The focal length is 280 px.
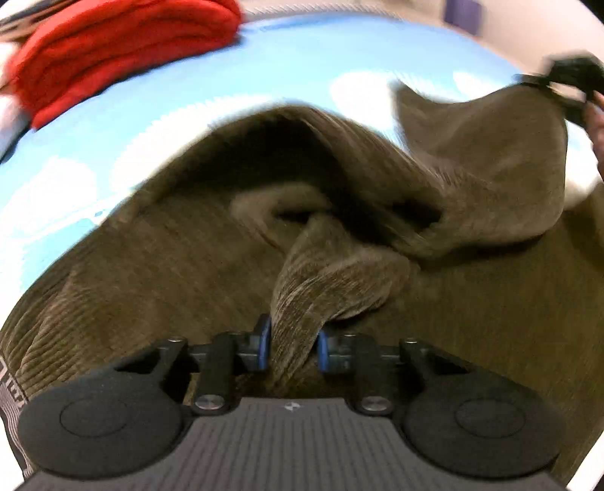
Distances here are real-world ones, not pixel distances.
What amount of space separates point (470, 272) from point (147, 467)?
21.5cm

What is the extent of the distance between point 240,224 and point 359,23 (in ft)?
2.939

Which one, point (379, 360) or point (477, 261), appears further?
point (477, 261)

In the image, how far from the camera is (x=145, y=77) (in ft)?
1.493

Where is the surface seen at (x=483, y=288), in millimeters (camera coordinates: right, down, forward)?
(140, 28, 174)

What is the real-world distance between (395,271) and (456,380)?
4.41 inches

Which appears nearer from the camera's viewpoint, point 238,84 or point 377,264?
point 377,264

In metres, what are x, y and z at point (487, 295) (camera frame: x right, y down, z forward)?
(0.143, 0.033, 0.171)

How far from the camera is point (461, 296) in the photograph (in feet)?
0.563

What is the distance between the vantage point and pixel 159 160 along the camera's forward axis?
0.284m

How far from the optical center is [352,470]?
0.039 metres

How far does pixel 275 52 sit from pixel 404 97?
0.309 metres

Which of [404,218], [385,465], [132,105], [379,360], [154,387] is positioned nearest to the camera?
[385,465]

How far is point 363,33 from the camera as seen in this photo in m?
0.591

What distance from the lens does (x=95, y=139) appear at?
1.080 ft

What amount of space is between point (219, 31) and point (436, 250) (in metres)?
0.654

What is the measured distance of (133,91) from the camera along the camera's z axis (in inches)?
16.38

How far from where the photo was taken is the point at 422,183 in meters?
0.160

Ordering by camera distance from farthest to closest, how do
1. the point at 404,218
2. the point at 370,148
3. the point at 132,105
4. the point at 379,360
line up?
1. the point at 132,105
2. the point at 404,218
3. the point at 370,148
4. the point at 379,360

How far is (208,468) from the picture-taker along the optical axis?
0.038m

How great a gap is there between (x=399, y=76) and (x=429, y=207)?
39.1 centimetres

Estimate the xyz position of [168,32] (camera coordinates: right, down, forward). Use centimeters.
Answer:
(-28.2, -48.1, 42.6)
